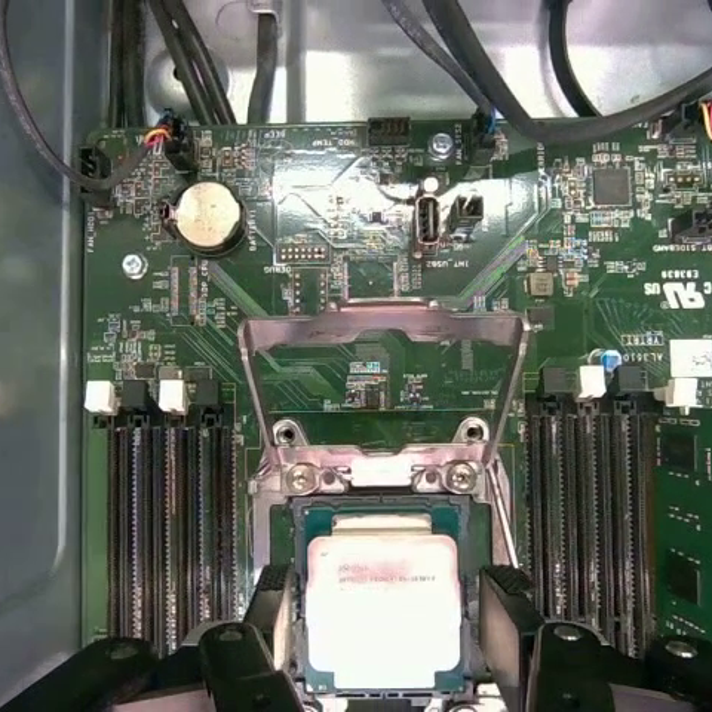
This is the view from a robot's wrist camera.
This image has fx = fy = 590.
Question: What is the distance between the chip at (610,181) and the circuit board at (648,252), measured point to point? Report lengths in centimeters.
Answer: 2.5 centimeters

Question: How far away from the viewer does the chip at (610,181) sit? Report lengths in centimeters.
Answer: 17.9 centimeters

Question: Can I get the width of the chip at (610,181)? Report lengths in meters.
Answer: 0.011 meters

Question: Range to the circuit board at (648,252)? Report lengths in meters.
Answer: 0.178 meters

